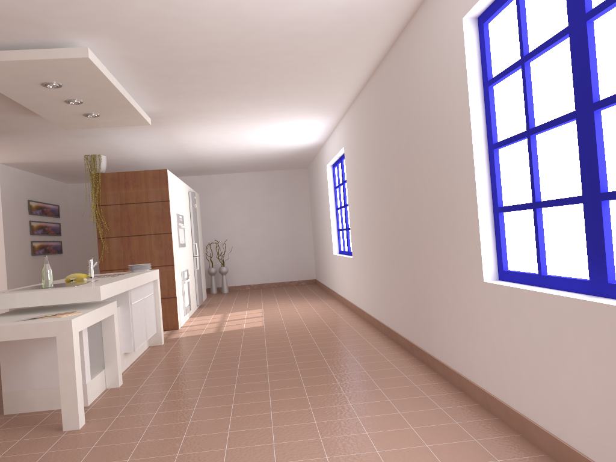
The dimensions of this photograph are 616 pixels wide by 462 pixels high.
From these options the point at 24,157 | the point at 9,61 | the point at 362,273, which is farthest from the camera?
the point at 24,157

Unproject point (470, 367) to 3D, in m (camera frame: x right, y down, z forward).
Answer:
(0.96, 0.81, 3.16)

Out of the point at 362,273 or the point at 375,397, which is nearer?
the point at 375,397

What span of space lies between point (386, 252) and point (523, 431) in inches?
102

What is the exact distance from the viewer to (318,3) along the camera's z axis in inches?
134

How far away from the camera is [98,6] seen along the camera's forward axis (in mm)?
3204

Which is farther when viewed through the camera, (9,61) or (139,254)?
(139,254)

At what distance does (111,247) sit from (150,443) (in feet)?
13.7

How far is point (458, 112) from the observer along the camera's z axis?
3046mm

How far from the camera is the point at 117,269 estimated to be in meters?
6.56

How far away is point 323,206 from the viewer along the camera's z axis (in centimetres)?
927

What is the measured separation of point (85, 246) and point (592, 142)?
1073 cm

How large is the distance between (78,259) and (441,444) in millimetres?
10123

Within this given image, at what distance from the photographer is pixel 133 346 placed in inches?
181

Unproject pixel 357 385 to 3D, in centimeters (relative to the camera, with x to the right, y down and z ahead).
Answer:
(33, 104, 360)

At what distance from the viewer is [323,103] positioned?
235 inches

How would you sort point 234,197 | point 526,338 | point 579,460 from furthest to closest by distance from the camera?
1. point 234,197
2. point 526,338
3. point 579,460

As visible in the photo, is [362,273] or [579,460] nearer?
[579,460]

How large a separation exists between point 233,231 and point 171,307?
4858 mm

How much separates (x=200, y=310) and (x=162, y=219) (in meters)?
2.28

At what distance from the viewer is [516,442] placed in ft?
8.11

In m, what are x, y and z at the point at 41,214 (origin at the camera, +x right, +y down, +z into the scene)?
(-4.77, -0.30, 9.56)

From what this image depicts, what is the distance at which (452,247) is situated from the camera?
330 cm
